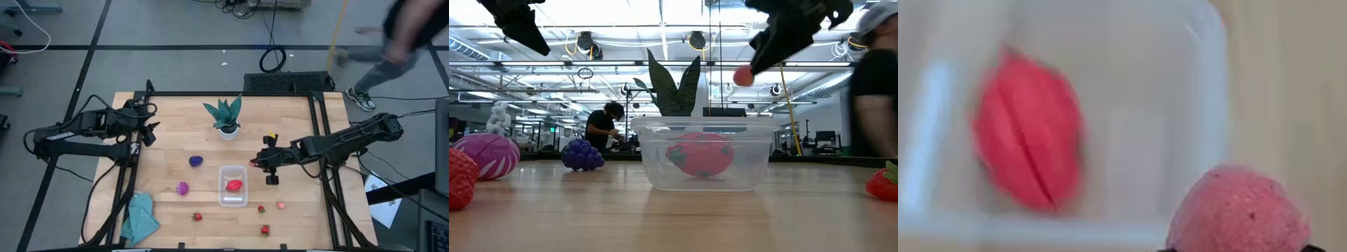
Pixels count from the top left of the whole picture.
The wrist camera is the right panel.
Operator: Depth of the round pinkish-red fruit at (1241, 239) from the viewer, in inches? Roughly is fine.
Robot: It's about 4 inches away.
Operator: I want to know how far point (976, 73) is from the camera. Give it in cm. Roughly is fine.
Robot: About 29 centimetres.
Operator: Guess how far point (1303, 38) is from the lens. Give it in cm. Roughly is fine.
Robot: Point (1303, 38) sits about 30 centimetres away.
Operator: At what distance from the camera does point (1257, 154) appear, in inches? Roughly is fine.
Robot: About 11 inches from the camera.
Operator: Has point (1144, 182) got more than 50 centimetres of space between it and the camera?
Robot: No
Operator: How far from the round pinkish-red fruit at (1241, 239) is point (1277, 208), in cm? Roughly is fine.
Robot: It comes to 1 centimetre.
